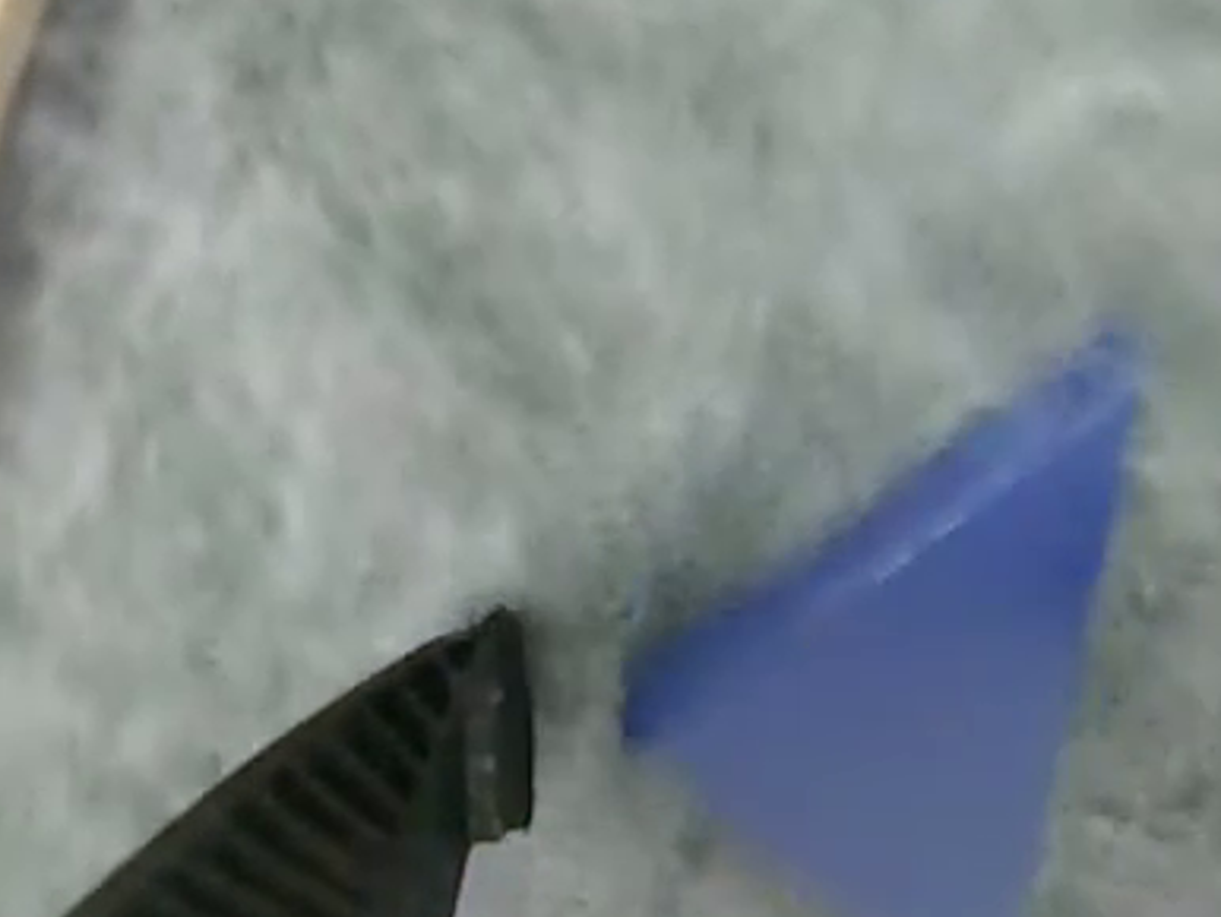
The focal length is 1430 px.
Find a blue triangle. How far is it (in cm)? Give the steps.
Location: (865, 716)
Endpoints: (718, 612), (1076, 693)
Size in pixels = √((1076 - 718)² + (693 - 612)²) = 367 px
Actual size ≈ 3.3 cm
Depth = focal length × actual size / size in pixels = 1430 × 3.3 / 367 = 12.9 cm
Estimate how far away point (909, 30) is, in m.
0.106
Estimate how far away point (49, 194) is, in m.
0.108
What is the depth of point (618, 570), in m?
0.124
